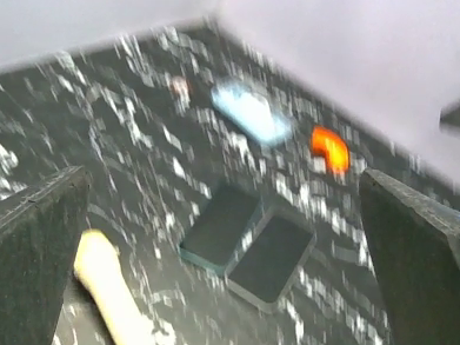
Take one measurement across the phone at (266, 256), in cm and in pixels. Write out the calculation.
Actual span: about 6.8 cm
Endpoints: (250, 246), (295, 275)
Apparent span = sqrt((295 - 250)^2 + (275 - 246)^2) = 54 px
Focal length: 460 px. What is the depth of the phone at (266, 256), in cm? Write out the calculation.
Distance from the camera = focal length * actual span / apparent span = 460 * 6.8 / 54 = 57.9 cm
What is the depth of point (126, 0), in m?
0.902
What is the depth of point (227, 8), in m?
1.089
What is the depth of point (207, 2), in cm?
107.6
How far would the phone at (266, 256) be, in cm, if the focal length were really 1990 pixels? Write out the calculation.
Distance from the camera = focal length * actual span / apparent span = 1990 * 6.8 / 54 = 250.6 cm
